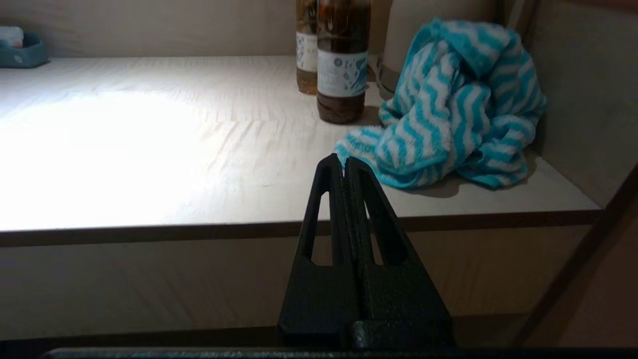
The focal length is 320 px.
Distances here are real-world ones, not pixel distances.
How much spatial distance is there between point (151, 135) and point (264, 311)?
0.857ft

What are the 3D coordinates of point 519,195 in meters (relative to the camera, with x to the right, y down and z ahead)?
(0.199, 0.014, 0.317)

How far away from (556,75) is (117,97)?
604mm

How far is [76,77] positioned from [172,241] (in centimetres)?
49.5

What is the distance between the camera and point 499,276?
0.34 m

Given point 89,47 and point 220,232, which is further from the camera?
point 89,47

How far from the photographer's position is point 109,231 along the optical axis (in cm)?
27.5

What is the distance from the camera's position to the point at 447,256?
1.043 ft

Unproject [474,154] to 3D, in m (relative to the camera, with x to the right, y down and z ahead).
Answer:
(0.158, -0.028, 0.327)

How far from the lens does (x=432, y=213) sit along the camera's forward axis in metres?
0.29

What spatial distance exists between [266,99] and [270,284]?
11.62 inches

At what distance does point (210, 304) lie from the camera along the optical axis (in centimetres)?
33.8

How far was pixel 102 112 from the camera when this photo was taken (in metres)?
0.46

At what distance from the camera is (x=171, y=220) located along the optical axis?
11.14 inches

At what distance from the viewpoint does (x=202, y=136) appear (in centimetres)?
40.6

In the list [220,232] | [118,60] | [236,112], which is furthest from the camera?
[118,60]

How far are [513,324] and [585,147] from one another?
9.80 inches

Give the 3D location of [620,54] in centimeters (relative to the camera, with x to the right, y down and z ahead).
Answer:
(26.2, -11.1, 27.7)

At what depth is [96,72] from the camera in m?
0.61

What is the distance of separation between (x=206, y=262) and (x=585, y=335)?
1.366 ft

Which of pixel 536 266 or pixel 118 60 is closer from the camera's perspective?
pixel 536 266

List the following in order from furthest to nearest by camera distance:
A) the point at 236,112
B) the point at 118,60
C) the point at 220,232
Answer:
the point at 118,60
the point at 236,112
the point at 220,232
